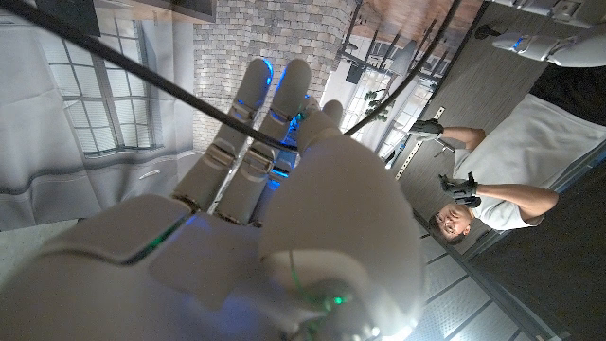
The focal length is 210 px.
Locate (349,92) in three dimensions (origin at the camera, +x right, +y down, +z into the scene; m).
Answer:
(0.189, -0.286, 0.779)

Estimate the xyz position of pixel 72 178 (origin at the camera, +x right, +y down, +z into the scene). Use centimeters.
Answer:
(-57.7, 0.7, 53.6)

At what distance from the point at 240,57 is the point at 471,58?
76.70 inches

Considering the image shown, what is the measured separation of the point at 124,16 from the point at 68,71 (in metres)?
0.153

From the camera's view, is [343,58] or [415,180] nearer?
[343,58]

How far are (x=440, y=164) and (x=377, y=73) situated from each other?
1502 millimetres

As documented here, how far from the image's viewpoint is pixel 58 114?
1.468ft

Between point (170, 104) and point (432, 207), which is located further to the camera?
point (432, 207)

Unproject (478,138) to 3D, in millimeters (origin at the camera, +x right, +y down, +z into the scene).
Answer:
(1022, -194, 1194)

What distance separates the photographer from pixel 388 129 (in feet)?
3.340

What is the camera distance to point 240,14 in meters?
0.481

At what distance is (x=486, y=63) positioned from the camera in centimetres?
156.6

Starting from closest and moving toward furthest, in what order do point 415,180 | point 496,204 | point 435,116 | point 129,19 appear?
point 129,19, point 496,204, point 435,116, point 415,180

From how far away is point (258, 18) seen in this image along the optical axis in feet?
1.648

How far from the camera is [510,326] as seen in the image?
1.478m

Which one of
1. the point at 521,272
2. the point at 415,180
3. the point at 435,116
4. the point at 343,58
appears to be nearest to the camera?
the point at 343,58

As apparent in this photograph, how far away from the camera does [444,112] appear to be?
6.026ft

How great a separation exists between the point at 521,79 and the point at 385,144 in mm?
1186

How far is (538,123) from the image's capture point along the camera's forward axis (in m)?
0.929

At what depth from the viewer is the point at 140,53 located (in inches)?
17.59

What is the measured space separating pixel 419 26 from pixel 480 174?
821 mm

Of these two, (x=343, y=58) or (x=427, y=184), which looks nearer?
(x=343, y=58)

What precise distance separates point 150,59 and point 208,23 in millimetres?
147
